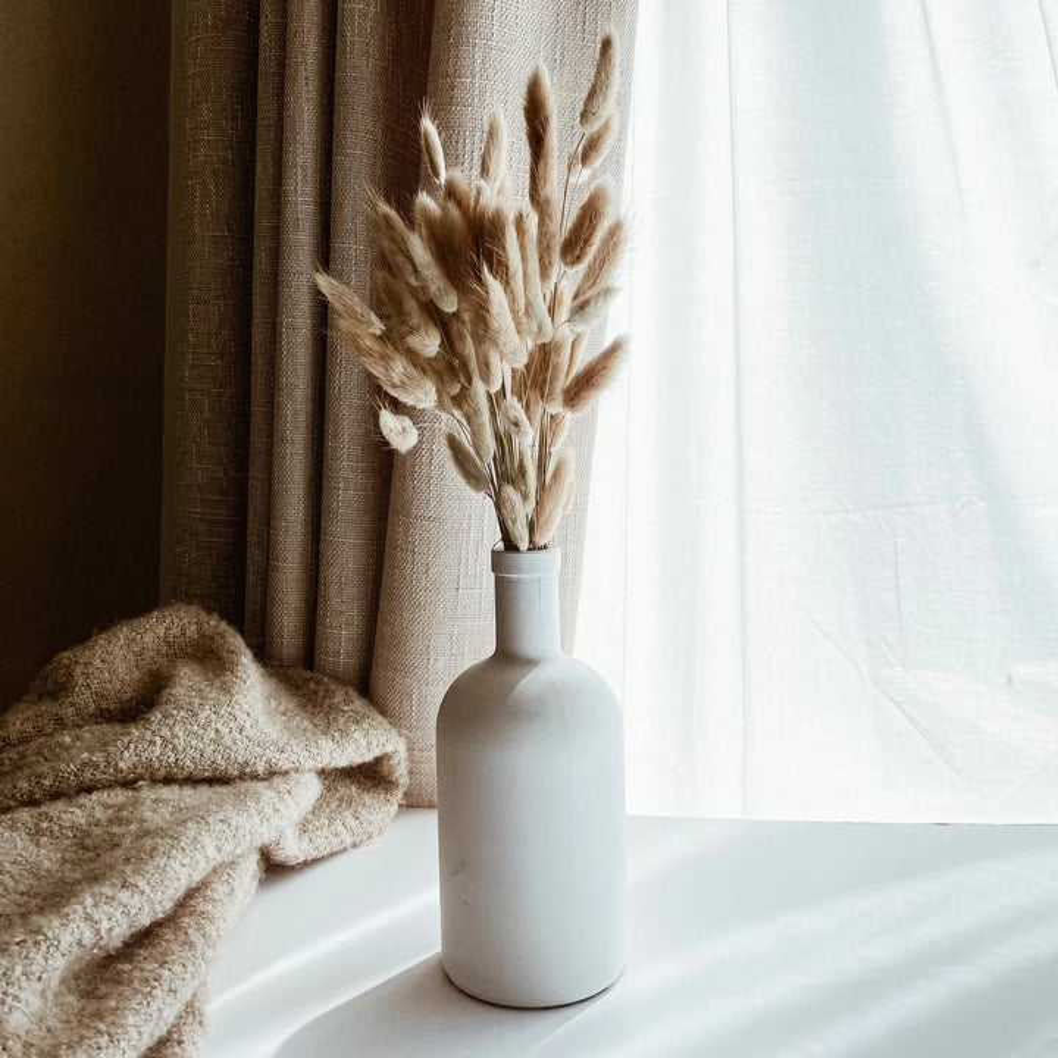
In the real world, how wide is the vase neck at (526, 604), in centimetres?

3.1cm

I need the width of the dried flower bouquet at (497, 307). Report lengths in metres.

0.150m

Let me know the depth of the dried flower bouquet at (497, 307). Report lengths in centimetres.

72.1cm

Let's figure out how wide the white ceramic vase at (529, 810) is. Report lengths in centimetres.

8.8cm

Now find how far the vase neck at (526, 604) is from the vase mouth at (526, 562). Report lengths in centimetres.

2.3cm

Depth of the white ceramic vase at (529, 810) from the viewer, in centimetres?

76.5cm

